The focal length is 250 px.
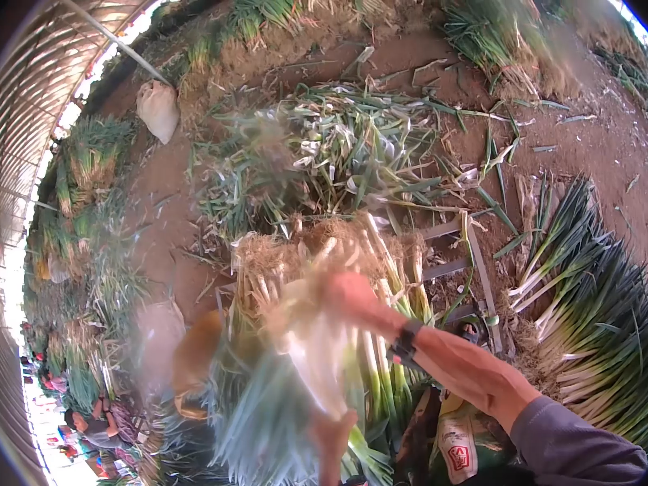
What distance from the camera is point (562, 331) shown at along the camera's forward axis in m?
0.647

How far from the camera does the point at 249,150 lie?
1.286 m

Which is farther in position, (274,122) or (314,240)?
(274,122)

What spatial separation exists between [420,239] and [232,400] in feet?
2.836

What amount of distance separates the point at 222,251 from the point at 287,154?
2.358 ft

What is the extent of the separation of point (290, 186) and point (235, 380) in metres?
0.943

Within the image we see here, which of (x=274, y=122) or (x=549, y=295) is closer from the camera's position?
(x=549, y=295)

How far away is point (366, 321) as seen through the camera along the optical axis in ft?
1.119

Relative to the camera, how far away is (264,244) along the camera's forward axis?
84.2 cm

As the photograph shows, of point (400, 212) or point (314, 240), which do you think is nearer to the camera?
point (314, 240)

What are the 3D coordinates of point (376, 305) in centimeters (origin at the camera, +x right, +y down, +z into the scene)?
(8.2, 9.6, 37.4)

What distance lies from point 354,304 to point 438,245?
890mm

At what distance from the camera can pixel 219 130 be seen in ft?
5.748

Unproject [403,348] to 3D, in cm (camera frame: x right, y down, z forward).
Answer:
(11.4, 15.3, 32.7)

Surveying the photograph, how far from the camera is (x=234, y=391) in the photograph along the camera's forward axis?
0.667 meters

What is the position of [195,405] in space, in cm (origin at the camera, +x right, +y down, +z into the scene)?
(-69.4, 84.2, 97.8)

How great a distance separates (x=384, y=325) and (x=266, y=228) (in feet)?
3.619

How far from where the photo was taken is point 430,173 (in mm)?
1166

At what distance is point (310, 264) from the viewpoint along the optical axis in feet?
2.269

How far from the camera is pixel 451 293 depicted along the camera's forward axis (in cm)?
103.4

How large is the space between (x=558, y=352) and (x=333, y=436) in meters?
1.010
